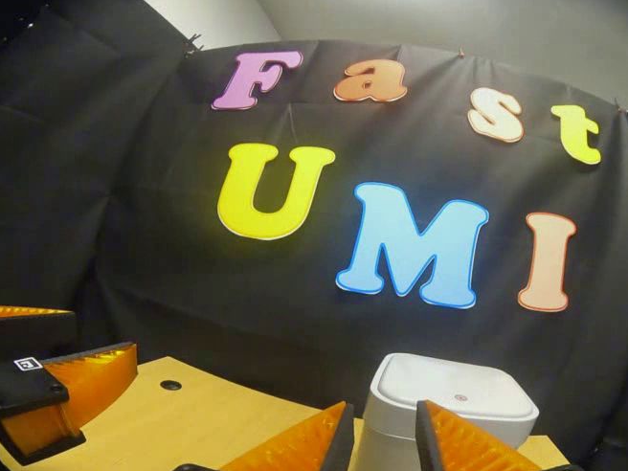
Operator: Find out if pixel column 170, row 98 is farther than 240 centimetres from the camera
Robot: no
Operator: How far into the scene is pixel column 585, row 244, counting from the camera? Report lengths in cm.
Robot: about 58.8 centimetres
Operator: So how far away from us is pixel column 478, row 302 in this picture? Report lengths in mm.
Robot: about 634 millimetres
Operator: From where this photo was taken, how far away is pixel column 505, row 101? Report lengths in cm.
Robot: about 75.2 centimetres
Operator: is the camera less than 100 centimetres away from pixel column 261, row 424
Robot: yes
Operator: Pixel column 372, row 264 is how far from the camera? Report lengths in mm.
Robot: about 704 millimetres
